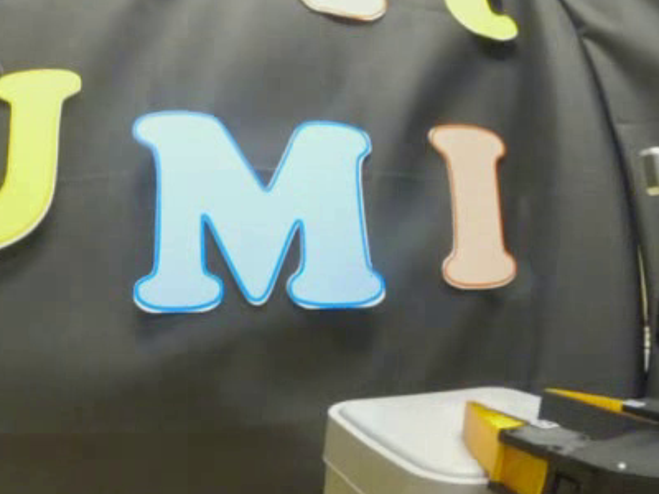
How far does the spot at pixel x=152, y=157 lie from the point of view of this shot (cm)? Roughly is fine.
71 cm
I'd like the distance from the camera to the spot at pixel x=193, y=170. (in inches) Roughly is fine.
28 in
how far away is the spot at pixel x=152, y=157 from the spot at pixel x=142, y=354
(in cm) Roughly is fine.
32 cm
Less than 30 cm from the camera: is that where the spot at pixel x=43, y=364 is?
no
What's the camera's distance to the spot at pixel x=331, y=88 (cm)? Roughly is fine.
83 cm
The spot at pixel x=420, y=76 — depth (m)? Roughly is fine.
0.89 m
